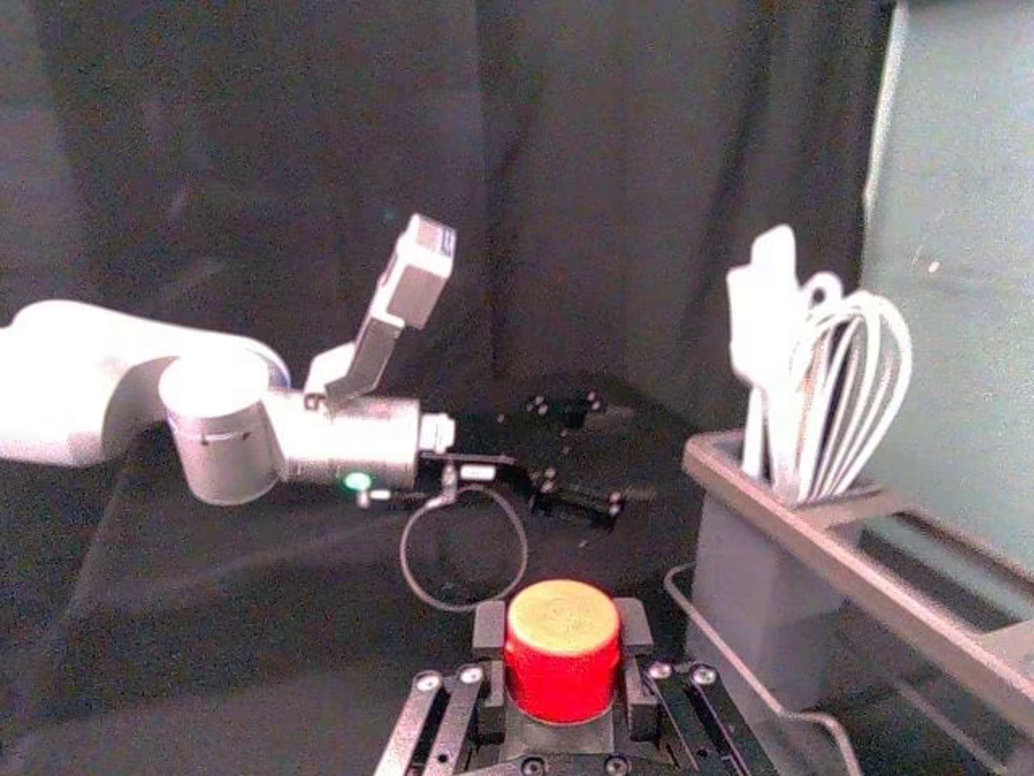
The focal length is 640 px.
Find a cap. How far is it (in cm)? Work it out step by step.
Position in the image: (564, 660)
Edges: (563, 579), (563, 725)
Apparent size = 725 − 579 = 146 px
Real size ≈ 2.9 cm
Depth = focal length × real size ÷ apparent size = 640 × 2.9 ÷ 146 = 12.7 cm
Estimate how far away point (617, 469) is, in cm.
65.5
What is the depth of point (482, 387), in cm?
85.7
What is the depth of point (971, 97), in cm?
71.3
